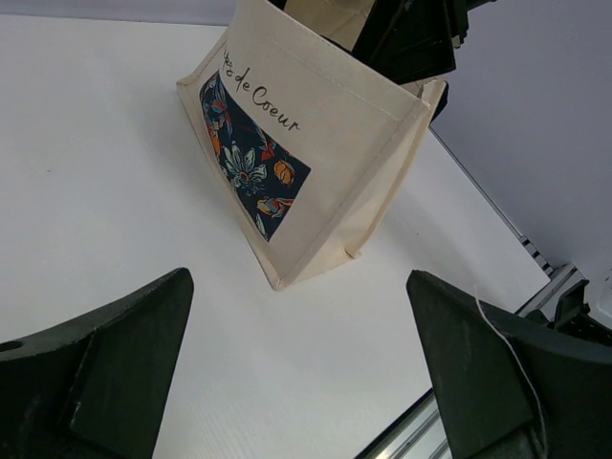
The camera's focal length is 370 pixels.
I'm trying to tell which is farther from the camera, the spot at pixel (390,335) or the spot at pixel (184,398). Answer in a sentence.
When the spot at pixel (390,335) and the spot at pixel (184,398) are compared by camera distance, the farther is the spot at pixel (390,335).
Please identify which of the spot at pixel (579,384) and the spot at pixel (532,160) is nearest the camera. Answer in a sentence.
Between the spot at pixel (579,384) and the spot at pixel (532,160), the one closer to the camera is the spot at pixel (579,384).
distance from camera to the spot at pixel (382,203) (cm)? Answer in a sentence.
The distance from the camera to the spot at pixel (382,203) is 45.8 cm.
